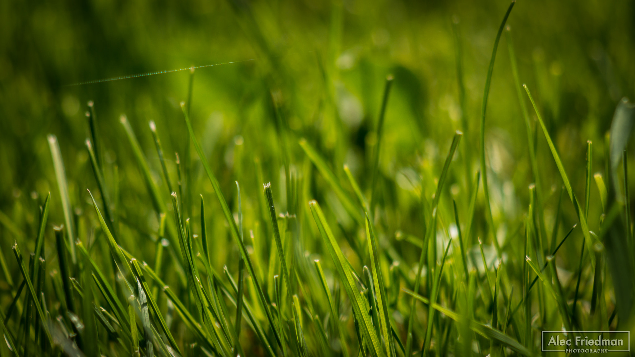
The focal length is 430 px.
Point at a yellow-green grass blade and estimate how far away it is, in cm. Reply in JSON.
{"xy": [232, 227], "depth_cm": 11.0}
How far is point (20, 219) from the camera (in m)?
0.149
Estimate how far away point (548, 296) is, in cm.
11.5
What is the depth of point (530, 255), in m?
0.115
